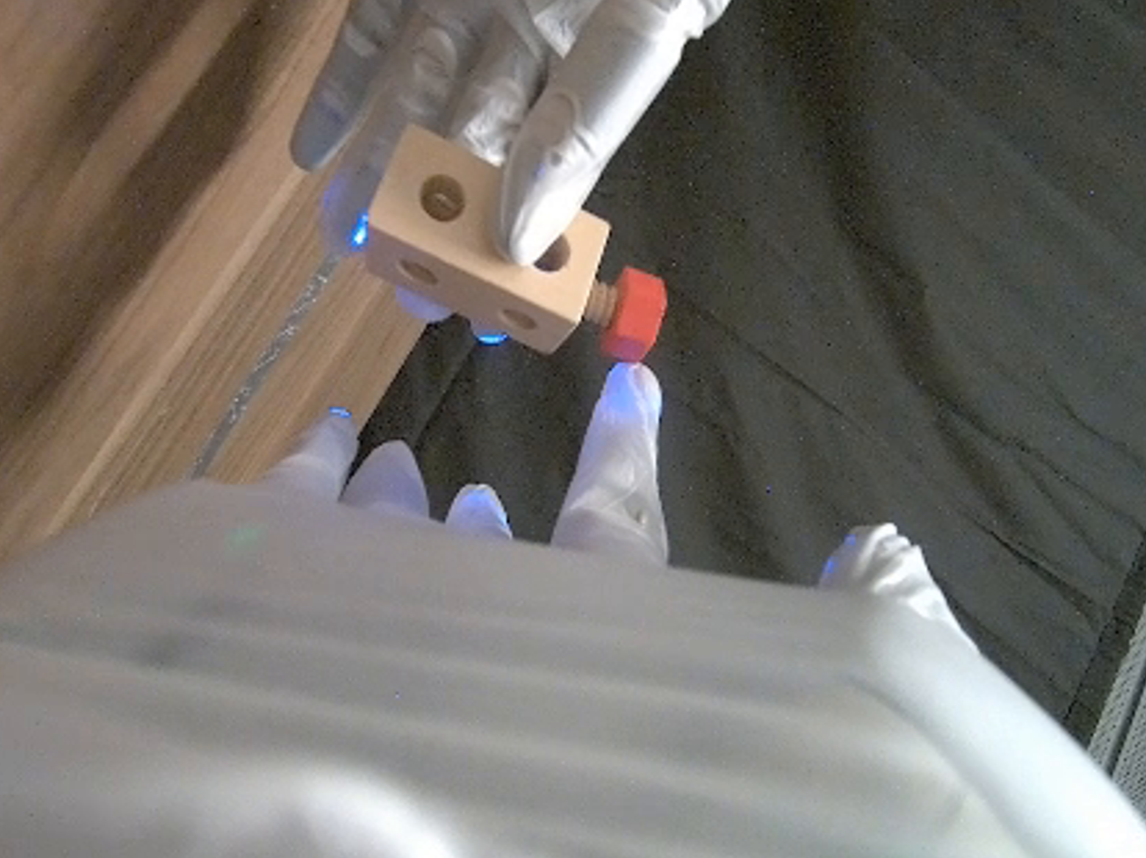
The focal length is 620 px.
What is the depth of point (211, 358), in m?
0.315
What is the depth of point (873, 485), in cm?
67.6
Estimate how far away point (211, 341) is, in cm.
30.8
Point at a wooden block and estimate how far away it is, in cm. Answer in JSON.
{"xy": [433, 256], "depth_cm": 16.6}
